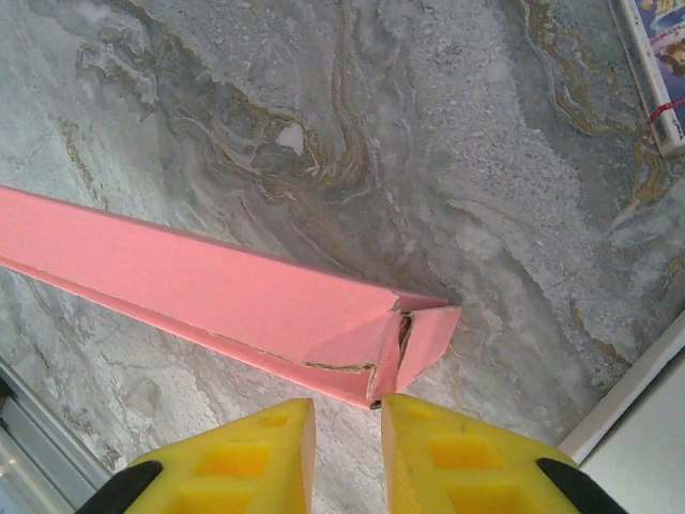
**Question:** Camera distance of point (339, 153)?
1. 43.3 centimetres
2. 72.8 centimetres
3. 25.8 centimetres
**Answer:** 3.

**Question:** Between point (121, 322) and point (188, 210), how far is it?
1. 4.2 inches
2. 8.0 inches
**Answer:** 1.

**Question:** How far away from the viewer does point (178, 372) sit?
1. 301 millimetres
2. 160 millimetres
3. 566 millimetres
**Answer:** 1.

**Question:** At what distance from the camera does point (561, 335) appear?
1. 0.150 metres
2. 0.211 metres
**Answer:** 2.

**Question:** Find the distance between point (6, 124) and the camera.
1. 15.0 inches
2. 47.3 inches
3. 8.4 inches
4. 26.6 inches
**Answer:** 1.

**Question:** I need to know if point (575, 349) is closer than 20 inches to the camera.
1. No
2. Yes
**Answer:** 2.

